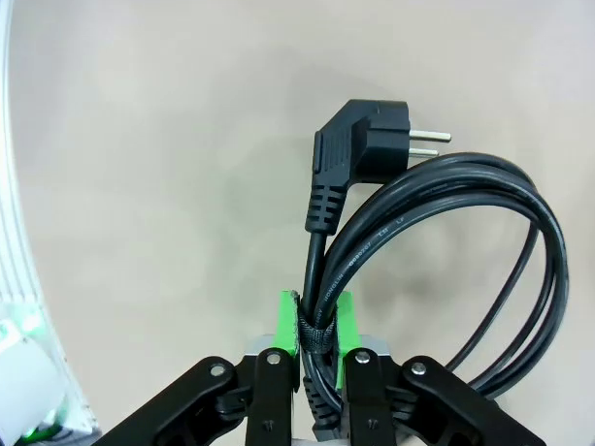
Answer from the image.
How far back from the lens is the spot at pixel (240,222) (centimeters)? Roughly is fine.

22 centimeters

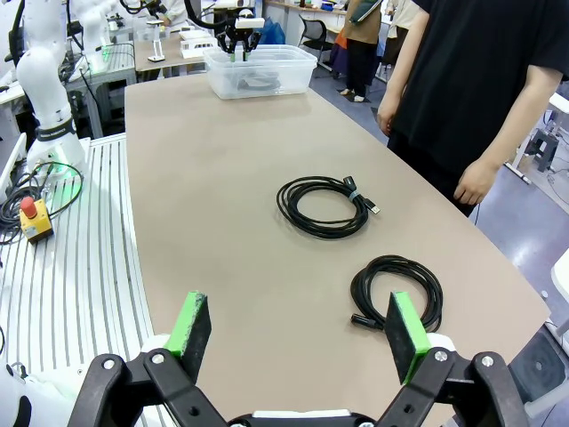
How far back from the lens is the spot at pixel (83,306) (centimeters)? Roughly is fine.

52 centimeters

